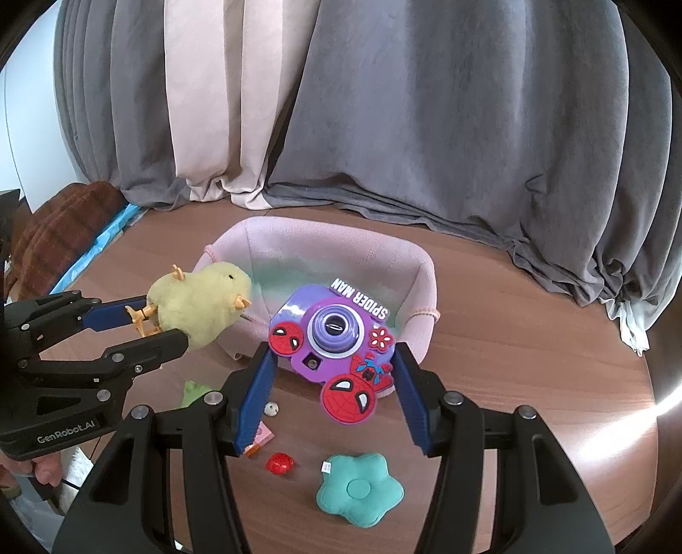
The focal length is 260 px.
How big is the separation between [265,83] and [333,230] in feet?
0.973

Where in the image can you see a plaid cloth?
[56,225]

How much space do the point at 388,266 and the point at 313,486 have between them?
0.235 metres

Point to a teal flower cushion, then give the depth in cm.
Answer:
(360, 489), 17.1 cm

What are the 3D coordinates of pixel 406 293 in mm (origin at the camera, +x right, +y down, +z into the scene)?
(74, 17, 262)

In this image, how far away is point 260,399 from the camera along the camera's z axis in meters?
0.086

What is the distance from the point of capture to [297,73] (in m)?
0.338

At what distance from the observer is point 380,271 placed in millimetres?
274

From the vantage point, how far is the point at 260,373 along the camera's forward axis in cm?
9.1

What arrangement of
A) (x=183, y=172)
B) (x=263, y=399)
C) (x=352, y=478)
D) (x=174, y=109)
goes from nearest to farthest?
1. (x=263, y=399)
2. (x=352, y=478)
3. (x=174, y=109)
4. (x=183, y=172)

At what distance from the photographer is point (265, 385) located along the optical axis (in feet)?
0.309

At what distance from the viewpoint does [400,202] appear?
49.7 cm

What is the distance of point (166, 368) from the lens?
272 millimetres

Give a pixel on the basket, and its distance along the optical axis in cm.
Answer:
[421,272], 23.5 cm

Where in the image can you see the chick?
(200,305)

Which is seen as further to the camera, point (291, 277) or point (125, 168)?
point (125, 168)

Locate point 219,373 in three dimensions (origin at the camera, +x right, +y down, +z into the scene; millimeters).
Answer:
(-136, 115, 276)

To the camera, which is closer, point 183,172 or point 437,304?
point 437,304

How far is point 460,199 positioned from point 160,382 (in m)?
0.552

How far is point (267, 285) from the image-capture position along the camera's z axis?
1.086ft

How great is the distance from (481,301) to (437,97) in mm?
343

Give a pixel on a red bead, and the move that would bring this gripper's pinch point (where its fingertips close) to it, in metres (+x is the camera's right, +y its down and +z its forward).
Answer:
(279, 462), offset (-0.049, 0.126, 0.055)
